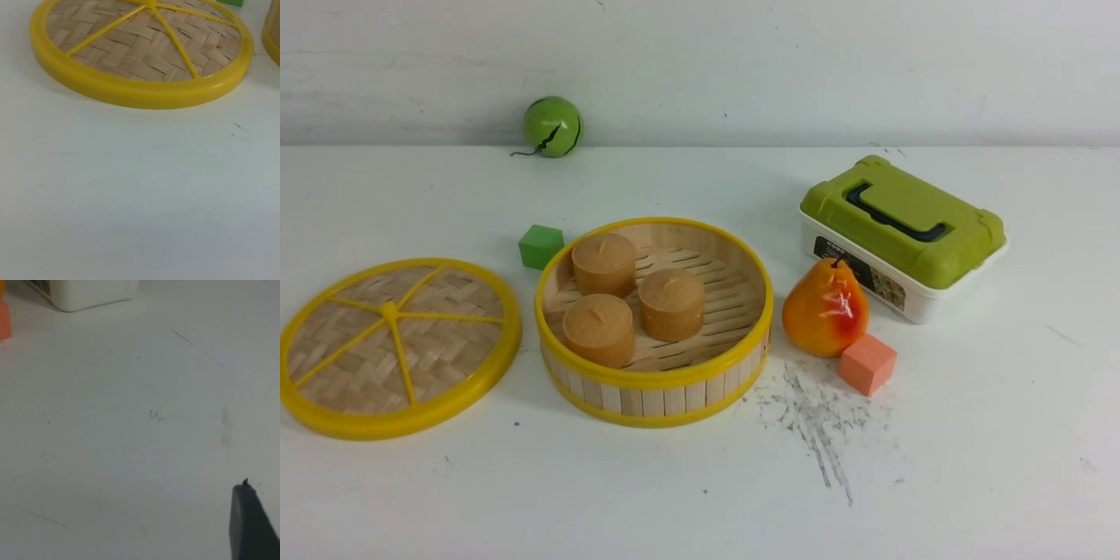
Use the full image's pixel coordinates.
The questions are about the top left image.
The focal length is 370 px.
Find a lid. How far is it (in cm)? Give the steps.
Position in the image: (142, 49)
Edges: (35, 54), (253, 54)
Span in the image = 253 - 35 = 218 px
Physical span ≈ 20.3 cm
Distance = focal length * physical span / span in the image = 370 * 20.3 / 218 = 34.5 cm
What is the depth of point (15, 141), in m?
0.26
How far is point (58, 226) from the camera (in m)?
0.22
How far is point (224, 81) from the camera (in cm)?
33.3
